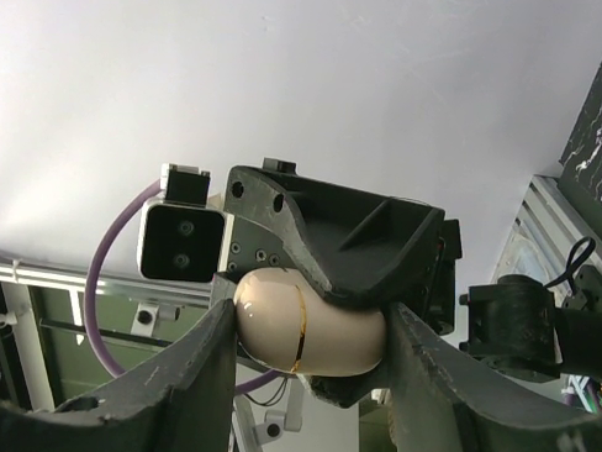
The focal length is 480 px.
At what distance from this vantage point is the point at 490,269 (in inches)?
30.45

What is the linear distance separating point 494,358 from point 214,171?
1.597ft

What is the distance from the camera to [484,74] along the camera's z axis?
62.3cm

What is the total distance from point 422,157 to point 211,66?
0.317 m

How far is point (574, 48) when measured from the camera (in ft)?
1.940

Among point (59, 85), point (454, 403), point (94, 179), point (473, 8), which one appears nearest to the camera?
point (454, 403)

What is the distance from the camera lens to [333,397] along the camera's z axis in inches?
5.46

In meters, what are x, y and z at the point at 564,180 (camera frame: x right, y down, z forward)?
(0.347, -0.059, 0.622)

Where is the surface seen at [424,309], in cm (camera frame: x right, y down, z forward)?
(5.1, 3.4, 19.4)

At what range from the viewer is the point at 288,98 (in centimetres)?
67.1

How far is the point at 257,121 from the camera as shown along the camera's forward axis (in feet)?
2.274

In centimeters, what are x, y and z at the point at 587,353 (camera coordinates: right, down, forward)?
(26.0, 11.6, 42.0)

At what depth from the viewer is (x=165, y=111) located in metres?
0.700

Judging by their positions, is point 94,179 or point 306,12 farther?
point 94,179

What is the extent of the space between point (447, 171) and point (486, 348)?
1.127 feet

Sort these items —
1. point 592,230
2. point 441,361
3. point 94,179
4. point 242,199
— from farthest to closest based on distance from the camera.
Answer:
point 94,179, point 592,230, point 242,199, point 441,361

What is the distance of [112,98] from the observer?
69.7cm

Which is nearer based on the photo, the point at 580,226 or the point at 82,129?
the point at 580,226

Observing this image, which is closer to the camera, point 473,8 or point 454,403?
point 454,403

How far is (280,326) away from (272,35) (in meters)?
0.575

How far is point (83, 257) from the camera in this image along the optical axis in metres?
0.849

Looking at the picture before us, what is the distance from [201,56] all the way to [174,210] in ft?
1.507
